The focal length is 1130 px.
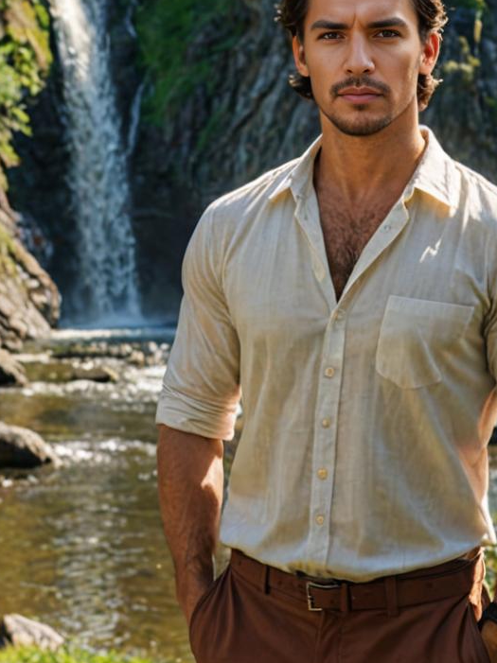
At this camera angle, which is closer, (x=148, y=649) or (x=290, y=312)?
(x=290, y=312)

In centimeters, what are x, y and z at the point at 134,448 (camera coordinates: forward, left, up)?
(1573, 157, -163)

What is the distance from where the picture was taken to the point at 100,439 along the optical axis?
52.9 feet

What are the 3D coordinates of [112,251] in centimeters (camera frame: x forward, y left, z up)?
(3255, 393, 233)

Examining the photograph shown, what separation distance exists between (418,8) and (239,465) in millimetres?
1238

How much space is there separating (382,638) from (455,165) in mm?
1157

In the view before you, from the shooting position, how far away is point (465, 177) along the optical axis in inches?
109

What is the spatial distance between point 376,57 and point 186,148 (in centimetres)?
3219

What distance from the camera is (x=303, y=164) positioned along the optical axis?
2.93 m

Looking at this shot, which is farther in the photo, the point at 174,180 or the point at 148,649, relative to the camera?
the point at 174,180

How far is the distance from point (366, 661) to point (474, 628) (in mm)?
255

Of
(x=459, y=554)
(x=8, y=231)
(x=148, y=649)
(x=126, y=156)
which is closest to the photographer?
(x=459, y=554)

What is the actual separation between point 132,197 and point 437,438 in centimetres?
3140

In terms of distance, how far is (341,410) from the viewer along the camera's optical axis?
265cm

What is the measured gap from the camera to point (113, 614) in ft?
32.0

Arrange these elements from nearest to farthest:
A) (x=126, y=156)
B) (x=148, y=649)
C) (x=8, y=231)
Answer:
(x=148, y=649), (x=8, y=231), (x=126, y=156)

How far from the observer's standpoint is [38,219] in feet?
104

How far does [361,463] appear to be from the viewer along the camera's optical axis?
8.63ft

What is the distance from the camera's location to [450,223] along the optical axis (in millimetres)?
2665

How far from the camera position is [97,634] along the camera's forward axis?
9320 millimetres

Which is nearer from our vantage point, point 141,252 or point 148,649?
point 148,649

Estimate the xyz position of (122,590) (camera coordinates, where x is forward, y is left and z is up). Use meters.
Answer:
(10.36, 1.14, -2.36)

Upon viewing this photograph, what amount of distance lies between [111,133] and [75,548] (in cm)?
2346
